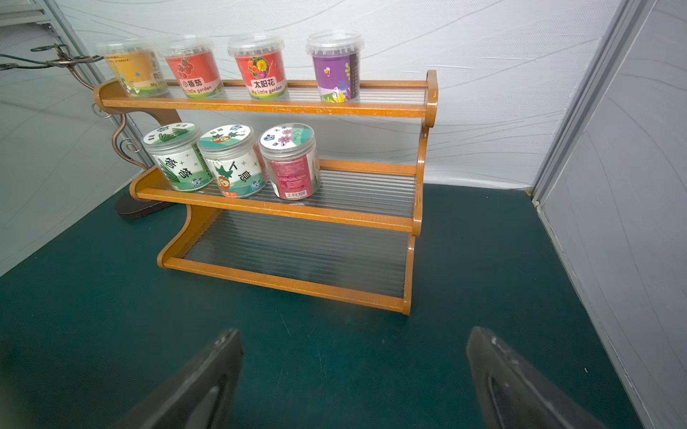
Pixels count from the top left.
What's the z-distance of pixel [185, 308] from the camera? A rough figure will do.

43 centimeters

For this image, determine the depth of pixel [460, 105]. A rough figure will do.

55 centimeters

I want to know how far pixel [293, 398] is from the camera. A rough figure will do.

33 centimeters

